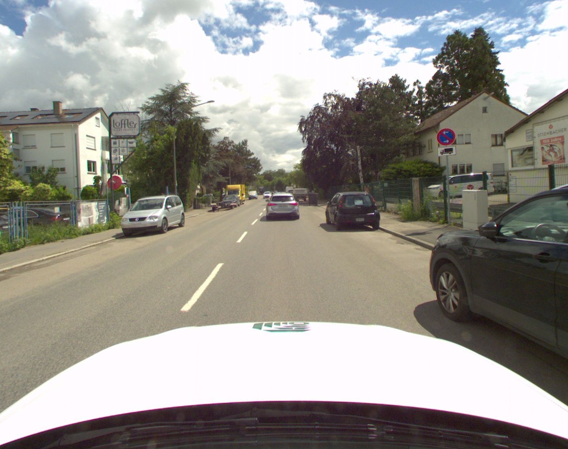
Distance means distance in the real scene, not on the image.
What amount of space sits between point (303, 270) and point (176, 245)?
17.8ft

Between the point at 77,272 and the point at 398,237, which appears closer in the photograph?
the point at 77,272

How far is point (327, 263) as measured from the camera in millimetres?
7327

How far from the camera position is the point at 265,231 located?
13.4 meters

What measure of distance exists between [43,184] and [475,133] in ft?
131

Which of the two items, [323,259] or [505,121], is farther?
[505,121]

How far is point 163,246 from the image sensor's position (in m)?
10.6

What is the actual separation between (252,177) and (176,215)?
55.7 metres

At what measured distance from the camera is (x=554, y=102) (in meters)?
16.2

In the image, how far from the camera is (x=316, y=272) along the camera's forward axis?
6570 millimetres

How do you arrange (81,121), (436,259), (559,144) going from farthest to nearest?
1. (81,121)
2. (559,144)
3. (436,259)

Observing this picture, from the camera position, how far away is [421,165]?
30.2 m

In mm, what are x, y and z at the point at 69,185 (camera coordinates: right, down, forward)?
(-22746, -4128, 36027)

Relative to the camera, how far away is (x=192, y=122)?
3151cm

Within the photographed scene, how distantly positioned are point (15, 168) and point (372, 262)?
37642 millimetres

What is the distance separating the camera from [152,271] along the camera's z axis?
695 cm

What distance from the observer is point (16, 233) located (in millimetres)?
11573

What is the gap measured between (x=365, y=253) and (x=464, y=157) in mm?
28918

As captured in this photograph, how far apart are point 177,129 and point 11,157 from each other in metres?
16.6

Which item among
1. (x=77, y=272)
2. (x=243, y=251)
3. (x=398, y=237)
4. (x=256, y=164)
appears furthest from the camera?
(x=256, y=164)

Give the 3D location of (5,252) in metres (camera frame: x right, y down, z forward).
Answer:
(-8.58, 0.85, 10.63)

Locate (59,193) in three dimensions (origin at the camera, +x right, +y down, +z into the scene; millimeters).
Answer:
(-20992, -2843, 31823)

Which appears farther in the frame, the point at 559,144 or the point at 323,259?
the point at 559,144
